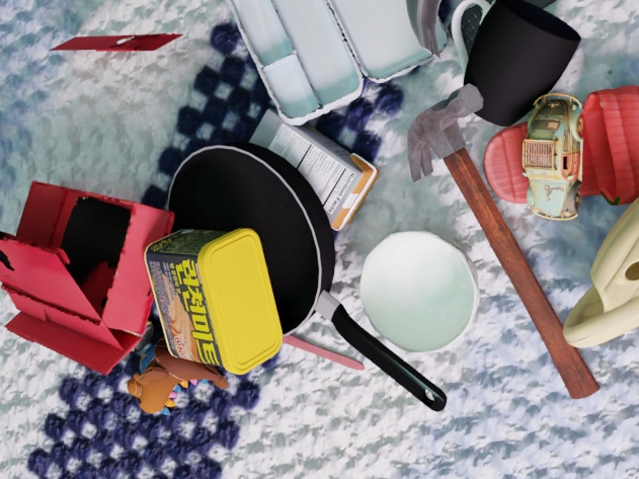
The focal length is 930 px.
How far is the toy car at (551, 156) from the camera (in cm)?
80.7
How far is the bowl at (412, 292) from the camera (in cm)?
88.8
